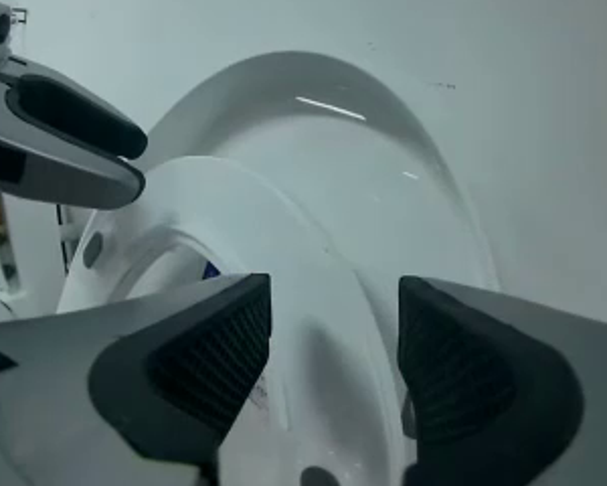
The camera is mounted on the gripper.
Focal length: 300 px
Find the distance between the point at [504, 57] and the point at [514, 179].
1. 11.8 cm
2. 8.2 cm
2
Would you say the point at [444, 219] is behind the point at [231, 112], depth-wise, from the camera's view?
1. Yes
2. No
2
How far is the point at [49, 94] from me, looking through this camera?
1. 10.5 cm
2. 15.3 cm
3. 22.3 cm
2
